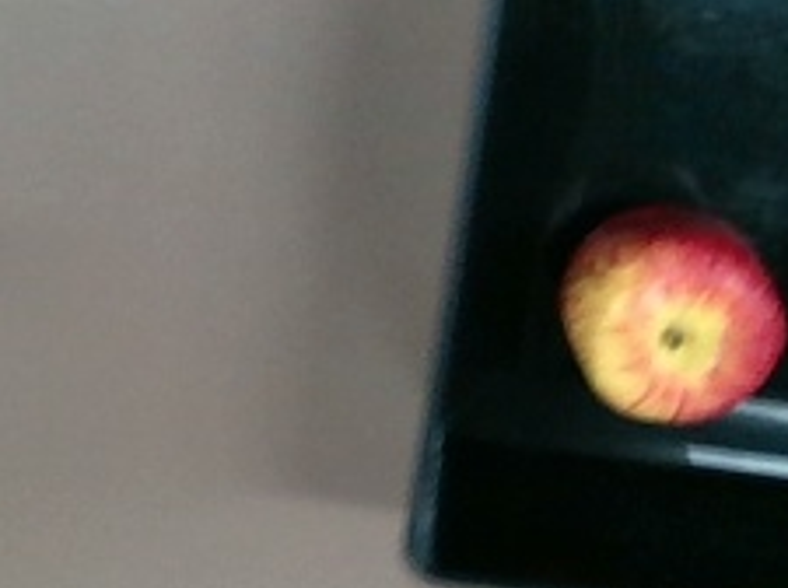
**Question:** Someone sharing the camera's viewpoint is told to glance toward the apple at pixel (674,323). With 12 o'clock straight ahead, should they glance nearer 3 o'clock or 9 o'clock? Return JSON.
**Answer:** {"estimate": "3 o'clock"}

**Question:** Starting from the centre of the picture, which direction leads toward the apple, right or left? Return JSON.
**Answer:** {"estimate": "right"}

